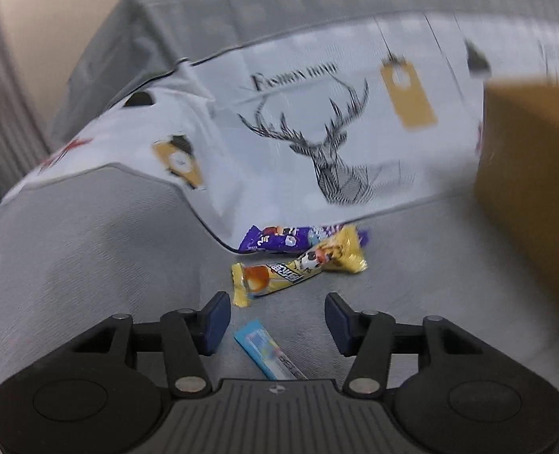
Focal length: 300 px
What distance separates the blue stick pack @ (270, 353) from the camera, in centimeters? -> The depth is 22.2 centimeters.
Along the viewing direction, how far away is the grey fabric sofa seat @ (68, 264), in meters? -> Estimated at 0.121 meters.
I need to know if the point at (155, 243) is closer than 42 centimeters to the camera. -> yep
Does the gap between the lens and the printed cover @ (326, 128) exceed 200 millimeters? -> yep
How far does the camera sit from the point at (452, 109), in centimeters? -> The point at (452, 109) sits about 38.8 centimeters away.
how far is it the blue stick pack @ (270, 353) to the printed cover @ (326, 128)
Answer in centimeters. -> I get 31.2 centimeters.
